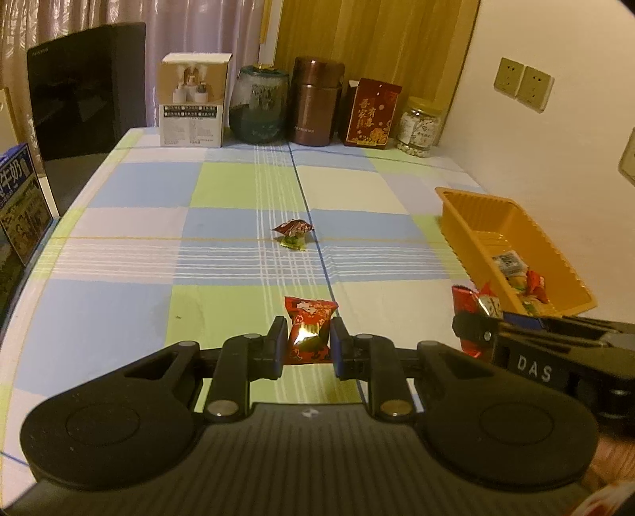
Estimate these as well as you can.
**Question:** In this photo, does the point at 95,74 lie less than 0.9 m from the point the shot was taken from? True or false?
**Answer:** true

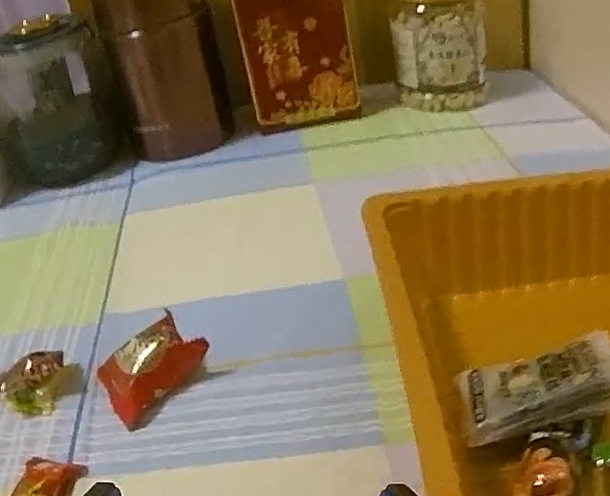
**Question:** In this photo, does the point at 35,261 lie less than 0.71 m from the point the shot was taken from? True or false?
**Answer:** true

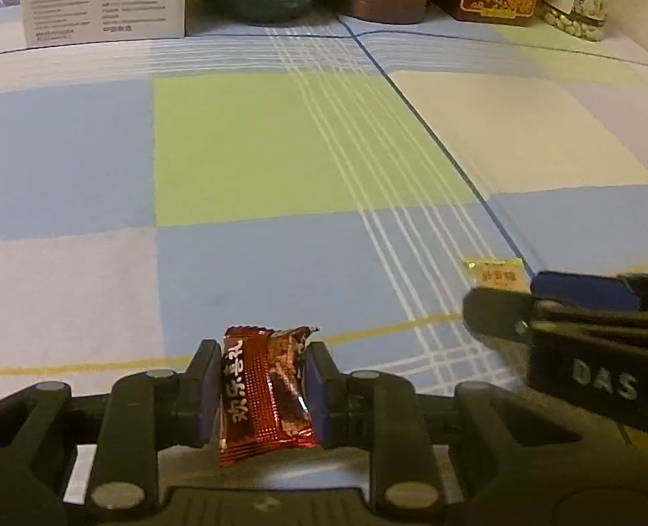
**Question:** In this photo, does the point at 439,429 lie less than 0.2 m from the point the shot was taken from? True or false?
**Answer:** true

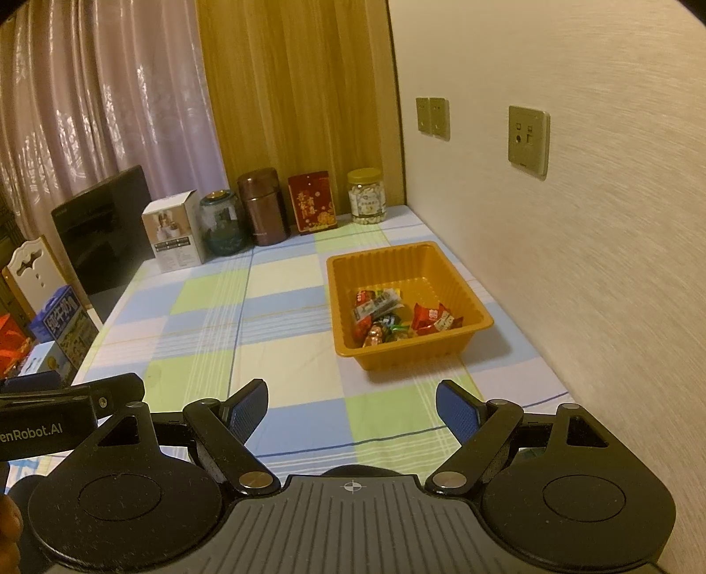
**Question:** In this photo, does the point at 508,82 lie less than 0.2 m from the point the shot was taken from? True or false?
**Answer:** false

